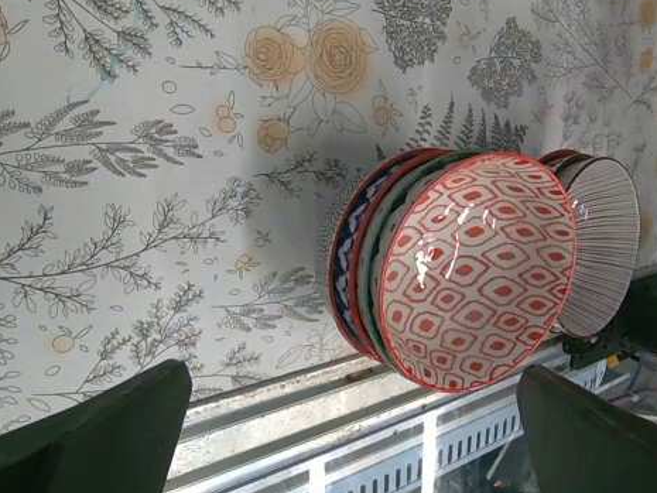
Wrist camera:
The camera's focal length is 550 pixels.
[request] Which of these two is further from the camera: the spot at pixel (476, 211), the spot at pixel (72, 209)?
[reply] Given the spot at pixel (476, 211) and the spot at pixel (72, 209), the farther one from the lens is the spot at pixel (476, 211).
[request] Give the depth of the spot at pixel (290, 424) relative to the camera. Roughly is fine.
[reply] The spot at pixel (290, 424) sits 342 millimeters from the camera.
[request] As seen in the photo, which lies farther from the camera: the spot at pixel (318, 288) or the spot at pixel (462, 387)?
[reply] Comparing the spot at pixel (462, 387) and the spot at pixel (318, 288), the more distant object is the spot at pixel (318, 288).
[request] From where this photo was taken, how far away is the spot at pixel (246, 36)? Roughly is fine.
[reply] Seen from the camera, the spot at pixel (246, 36) lies at a depth of 279 millimeters.
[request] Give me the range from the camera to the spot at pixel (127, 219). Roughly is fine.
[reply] From where the picture was taken, the spot at pixel (127, 219) is about 266 millimeters away.
